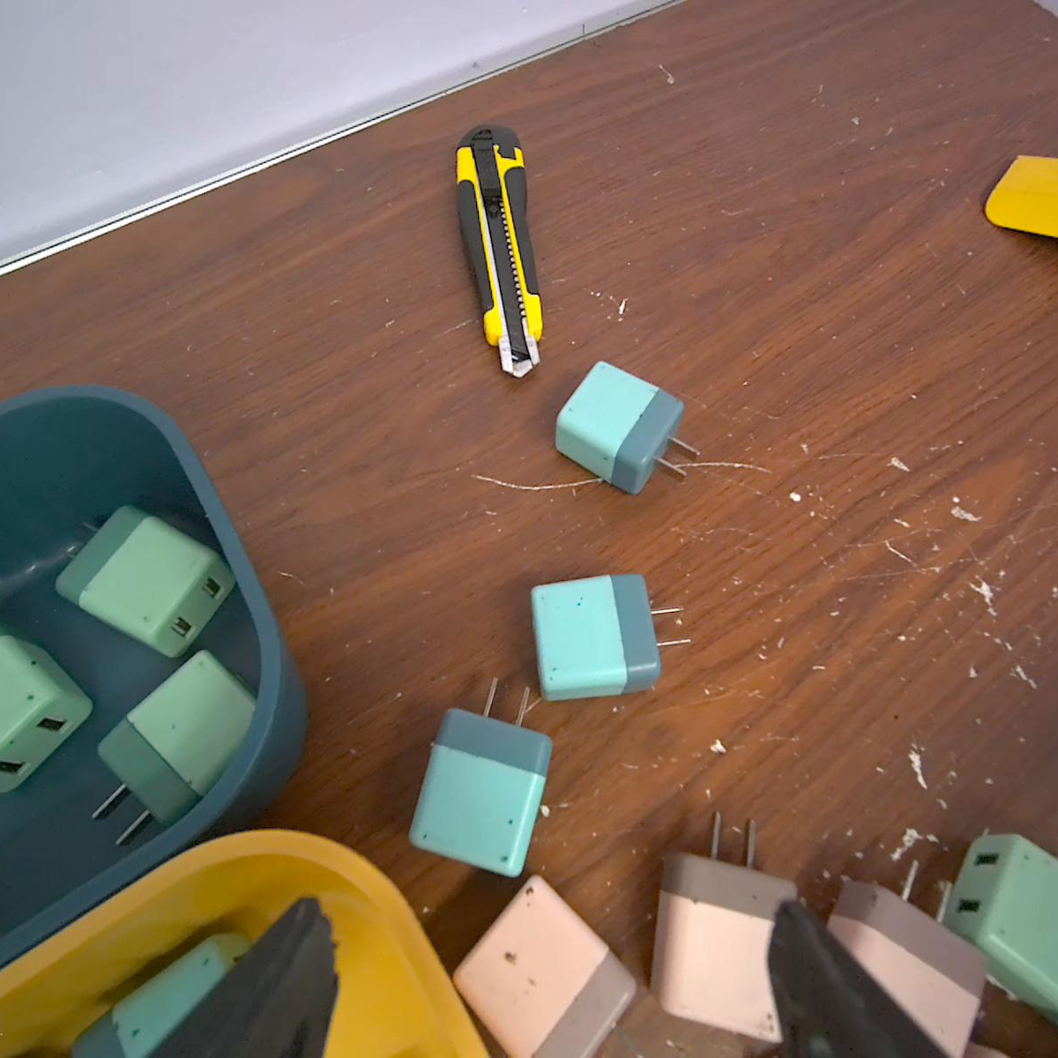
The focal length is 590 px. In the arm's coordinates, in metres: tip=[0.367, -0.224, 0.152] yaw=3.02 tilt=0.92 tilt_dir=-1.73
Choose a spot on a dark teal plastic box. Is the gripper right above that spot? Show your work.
Dark teal plastic box: at (280, 677)
Going straight down, the gripper lands at: (527, 897)
Offset right in the image ≈ -0.074 m
Offset up in the image ≈ 0.055 m
Image right, in the arm's axes = (cos(yaw), sin(yaw)) = (cos(3.02), sin(3.02)) = (-0.993, 0.121)
Image up, in the arm's axes = (-sin(yaw), cos(yaw)) = (-0.121, -0.993)
Move = offset right × image right + offset up × image up = -0.074 × (-0.993, 0.121) + 0.055 × (-0.121, -0.993) = (0.067, -0.064) m
New position = tip + move = (0.367, -0.224) + (0.067, -0.064) = (0.434, -0.288) m
Distance to move = √(0.067² + (-0.064)²) = 0.093 m
Lined up (within 0.02 m)? 0.093 ≥ 0.02, so no
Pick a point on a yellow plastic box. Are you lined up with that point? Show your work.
Yellow plastic box: at (263, 853)
Going straight down, the gripper lands at: (527, 897)
Offset right in the image ≈ -0.072 m
Offset up in the image ≈ 0.010 m
Image right, in the arm's axes = (cos(yaw), sin(yaw)) = (cos(3.02), sin(3.02)) = (-0.993, 0.121)
Image up, in the arm's axes = (-sin(yaw), cos(yaw)) = (-0.121, -0.993)
Move = offset right × image right + offset up × image up = -0.072 × (-0.993, 0.121) + 0.010 × (-0.121, -0.993) = (0.070, -0.019) m
New position = tip + move = (0.367, -0.224) + (0.070, -0.019) = (0.437, -0.243) m
Distance to move = √(0.070² + (-0.019)²) = 0.073 m
Lined up (within 0.02 m)? 0.073 ≥ 0.02, so no
